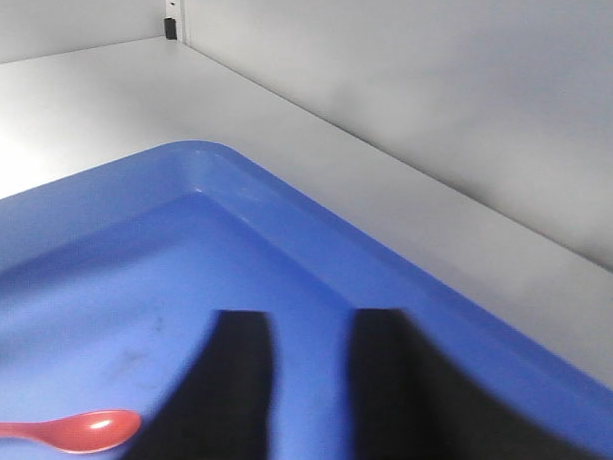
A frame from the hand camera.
Q1. Can you measure point (x=27, y=279) to point (x=611, y=247), in millimetres?
A1. 352 millimeters.

Q2. Check which of point (x=194, y=341) and point (x=364, y=344) is farther from the camera.
A2. Point (x=194, y=341).

Q3. From this vantage point, how far off is point (x=611, y=247), in millimetres?
A3. 325 millimeters.

Q4. What depth would a depth sensor at the camera report for point (x=360, y=342), in millimetres?
A4. 100 millimeters.

